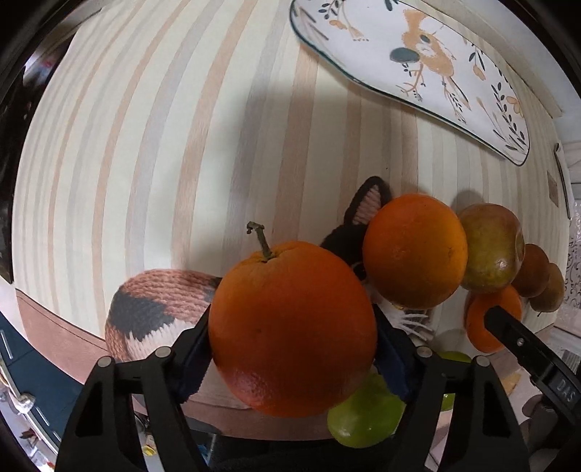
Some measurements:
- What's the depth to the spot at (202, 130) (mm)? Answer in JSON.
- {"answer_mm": 124}
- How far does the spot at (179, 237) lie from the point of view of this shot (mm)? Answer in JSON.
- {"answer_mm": 129}
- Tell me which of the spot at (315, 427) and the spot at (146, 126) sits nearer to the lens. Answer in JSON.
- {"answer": "spot at (146, 126)"}
